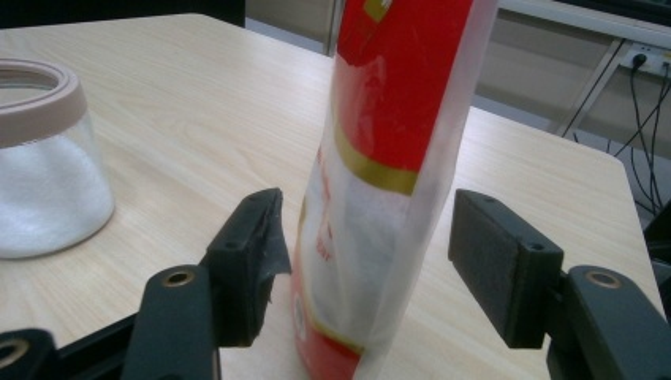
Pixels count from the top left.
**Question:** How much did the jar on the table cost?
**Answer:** Can't tell from the photo.

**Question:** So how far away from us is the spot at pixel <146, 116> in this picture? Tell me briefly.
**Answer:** Maybe 36.1 cm.

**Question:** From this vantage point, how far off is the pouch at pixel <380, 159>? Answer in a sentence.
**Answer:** It's roughly 8.9 cm from the lens.

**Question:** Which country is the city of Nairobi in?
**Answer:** Nairobi is in Kenya.

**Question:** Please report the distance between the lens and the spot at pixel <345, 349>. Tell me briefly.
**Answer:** 12.7 cm or so.

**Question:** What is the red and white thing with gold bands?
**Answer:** It is a plastic bag or packet standing upright on the table.

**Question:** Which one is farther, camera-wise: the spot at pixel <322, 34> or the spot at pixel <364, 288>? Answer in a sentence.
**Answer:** The spot at pixel <322, 34> is farther.

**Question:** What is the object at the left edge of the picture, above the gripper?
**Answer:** A clear jar of white powder or grains.

